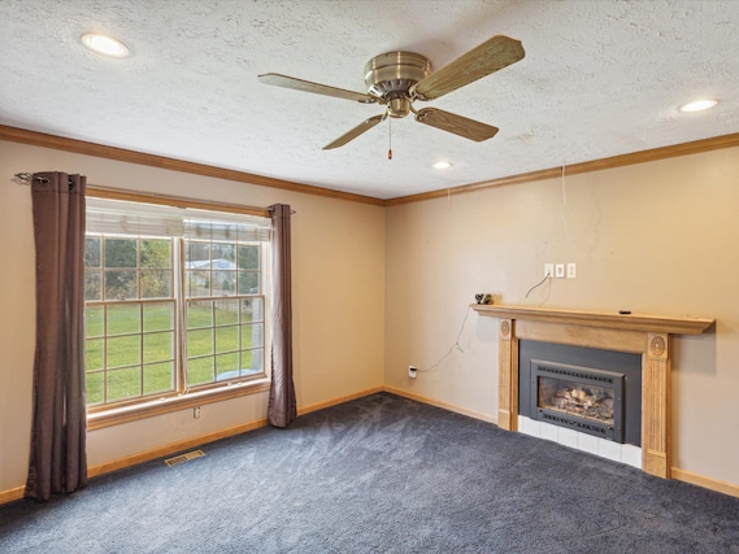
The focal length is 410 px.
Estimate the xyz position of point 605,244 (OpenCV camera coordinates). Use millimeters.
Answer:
(1936, -265, 3364)

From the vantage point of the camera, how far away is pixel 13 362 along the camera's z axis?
8.89 ft

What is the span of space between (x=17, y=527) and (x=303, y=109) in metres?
2.95

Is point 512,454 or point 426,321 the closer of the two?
point 512,454

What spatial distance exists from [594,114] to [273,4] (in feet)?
6.25

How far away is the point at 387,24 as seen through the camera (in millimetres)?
1519

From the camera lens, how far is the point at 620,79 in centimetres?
195

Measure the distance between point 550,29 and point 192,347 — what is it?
3481 mm

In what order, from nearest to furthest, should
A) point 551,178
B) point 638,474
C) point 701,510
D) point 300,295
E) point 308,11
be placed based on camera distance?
point 308,11 → point 701,510 → point 638,474 → point 551,178 → point 300,295

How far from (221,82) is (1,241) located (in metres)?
1.92

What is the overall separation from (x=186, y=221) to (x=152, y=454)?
1.93 meters

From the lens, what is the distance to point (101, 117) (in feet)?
8.09

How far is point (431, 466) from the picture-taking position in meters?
3.20

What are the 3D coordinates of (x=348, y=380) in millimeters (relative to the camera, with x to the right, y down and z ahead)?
(-241, 1209, 4790)

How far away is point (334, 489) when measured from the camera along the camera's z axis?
9.37 feet

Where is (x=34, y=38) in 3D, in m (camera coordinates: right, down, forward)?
(-1.32, -0.94, 1.63)

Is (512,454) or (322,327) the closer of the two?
(512,454)

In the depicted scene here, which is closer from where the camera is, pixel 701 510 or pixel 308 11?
pixel 308 11

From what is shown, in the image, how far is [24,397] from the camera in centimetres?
275

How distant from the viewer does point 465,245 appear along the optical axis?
4335 mm

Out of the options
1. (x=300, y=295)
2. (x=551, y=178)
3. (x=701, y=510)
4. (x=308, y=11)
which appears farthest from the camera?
(x=300, y=295)

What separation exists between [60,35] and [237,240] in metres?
2.34

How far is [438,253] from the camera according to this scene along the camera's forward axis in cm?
459
